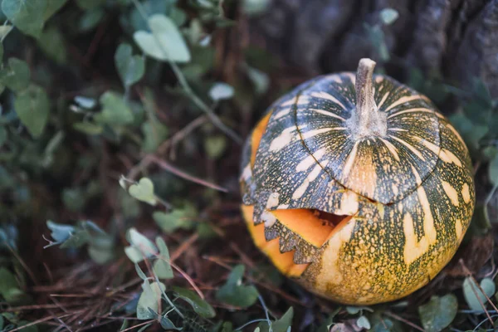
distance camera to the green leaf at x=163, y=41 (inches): 24.0
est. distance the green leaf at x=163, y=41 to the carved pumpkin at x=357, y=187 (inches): 9.4
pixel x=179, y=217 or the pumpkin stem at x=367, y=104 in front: pumpkin stem at x=367, y=104
